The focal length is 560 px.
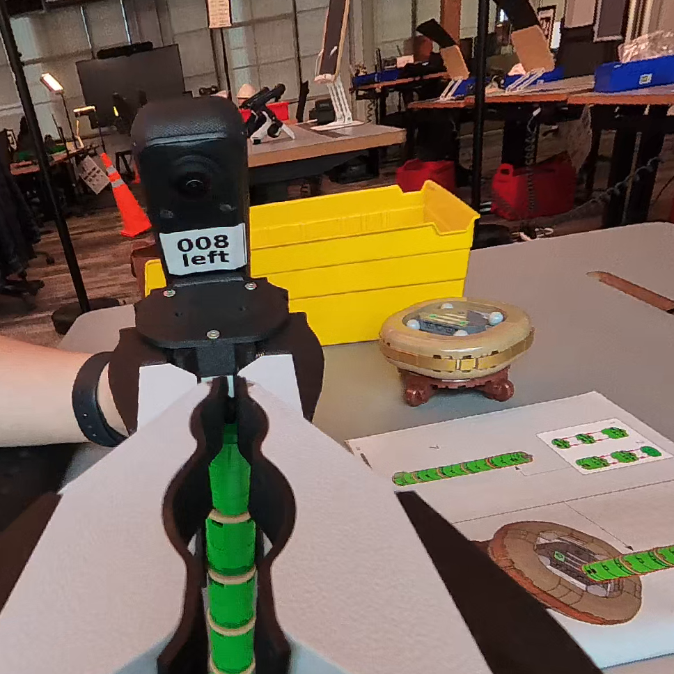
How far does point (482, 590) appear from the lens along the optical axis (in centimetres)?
7.8

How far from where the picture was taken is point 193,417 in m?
0.112

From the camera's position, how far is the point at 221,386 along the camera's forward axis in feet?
0.422

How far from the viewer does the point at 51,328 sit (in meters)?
2.900

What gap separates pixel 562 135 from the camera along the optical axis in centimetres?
483.6

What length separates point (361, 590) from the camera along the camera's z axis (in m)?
0.075

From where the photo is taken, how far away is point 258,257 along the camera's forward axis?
49.5 centimetres

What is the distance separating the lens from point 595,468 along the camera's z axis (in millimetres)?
340

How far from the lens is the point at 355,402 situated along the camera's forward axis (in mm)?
432
